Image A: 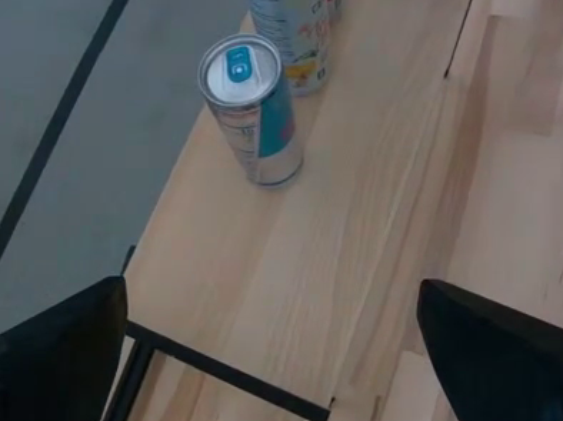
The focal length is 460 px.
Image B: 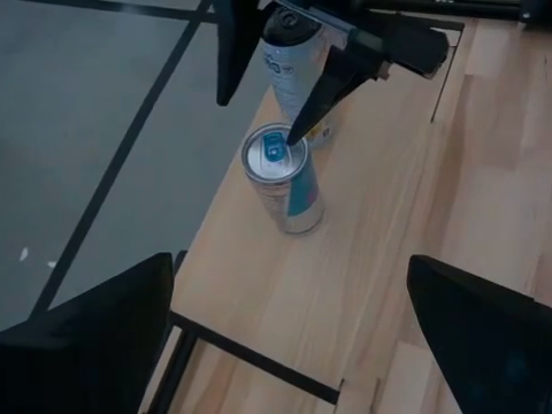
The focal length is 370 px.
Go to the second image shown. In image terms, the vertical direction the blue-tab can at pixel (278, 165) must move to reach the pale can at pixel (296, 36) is up.
